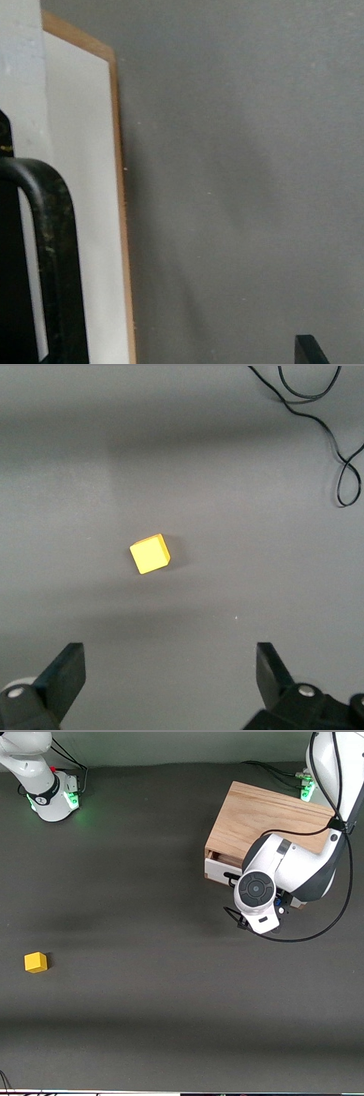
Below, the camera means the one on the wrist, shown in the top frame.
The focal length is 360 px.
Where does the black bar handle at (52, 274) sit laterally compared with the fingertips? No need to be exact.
Roughly 4 cm left.
